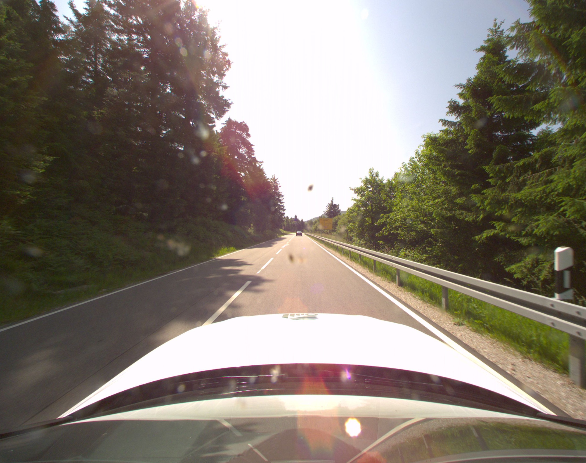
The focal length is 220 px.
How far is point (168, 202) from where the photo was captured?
15422 millimetres

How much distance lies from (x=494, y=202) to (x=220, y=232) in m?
21.4

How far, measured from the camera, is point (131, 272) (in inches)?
372

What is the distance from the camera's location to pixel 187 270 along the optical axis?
9427 mm

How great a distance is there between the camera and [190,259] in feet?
42.4

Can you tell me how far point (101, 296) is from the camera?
5643 mm

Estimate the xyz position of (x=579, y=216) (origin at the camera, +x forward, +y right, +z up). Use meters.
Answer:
(5.40, 6.94, 0.35)

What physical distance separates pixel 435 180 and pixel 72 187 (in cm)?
2208

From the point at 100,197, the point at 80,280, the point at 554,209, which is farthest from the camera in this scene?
the point at 100,197

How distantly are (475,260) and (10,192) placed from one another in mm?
19124

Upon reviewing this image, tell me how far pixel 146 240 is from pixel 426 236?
19.0 m

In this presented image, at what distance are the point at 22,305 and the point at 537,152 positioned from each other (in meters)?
15.4

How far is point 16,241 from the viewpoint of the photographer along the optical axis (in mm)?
7072

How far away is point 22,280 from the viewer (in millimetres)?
6177

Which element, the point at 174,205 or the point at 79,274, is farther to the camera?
the point at 174,205

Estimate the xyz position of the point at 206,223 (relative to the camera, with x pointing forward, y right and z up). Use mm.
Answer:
(22571, -9304, 693)

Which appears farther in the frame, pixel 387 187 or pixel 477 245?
pixel 387 187

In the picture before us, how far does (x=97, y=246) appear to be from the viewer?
29.9 ft

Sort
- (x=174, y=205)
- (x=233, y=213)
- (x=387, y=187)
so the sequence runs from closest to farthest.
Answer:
(x=174, y=205) < (x=387, y=187) < (x=233, y=213)

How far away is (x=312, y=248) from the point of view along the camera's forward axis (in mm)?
19040

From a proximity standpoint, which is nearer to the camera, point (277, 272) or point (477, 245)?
point (277, 272)

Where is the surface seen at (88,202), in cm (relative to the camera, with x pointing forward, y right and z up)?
(1251, -1191, 157)

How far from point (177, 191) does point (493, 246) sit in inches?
793
